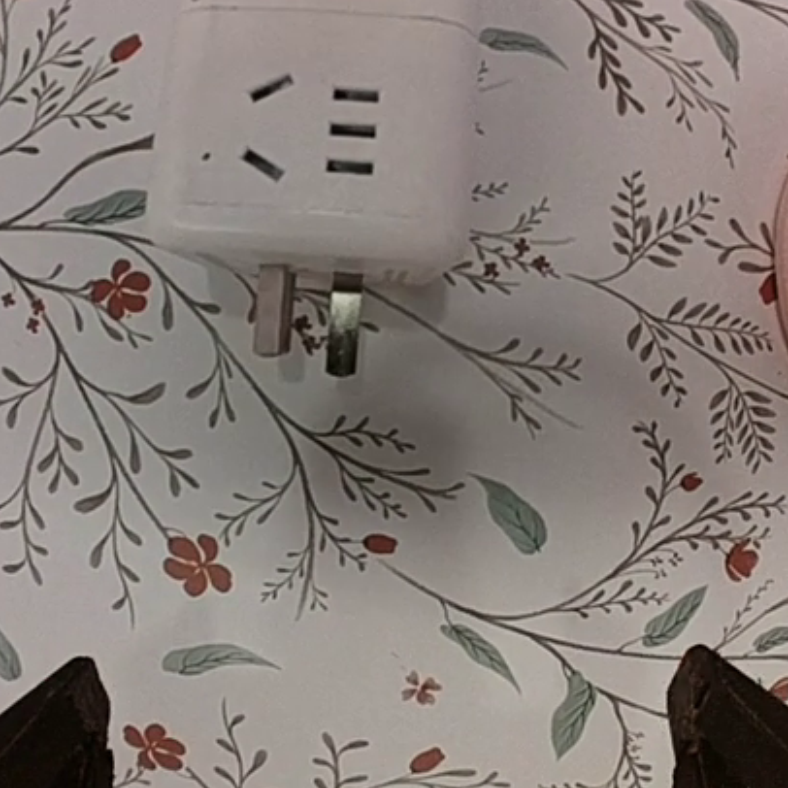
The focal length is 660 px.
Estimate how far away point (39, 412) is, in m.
0.16
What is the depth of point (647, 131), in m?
0.16
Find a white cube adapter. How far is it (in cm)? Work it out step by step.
Pixel: (315, 125)
Edge pixels: (155, 149), (469, 175)
Size in the image = √((469 − 155)² + (175 − 149)²) = 315 px
Real size ≈ 5.4 cm
Distance = focal length × real size ÷ size in the image = 660 × 5.4 ÷ 315 = 11.3 cm
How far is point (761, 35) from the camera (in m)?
0.16
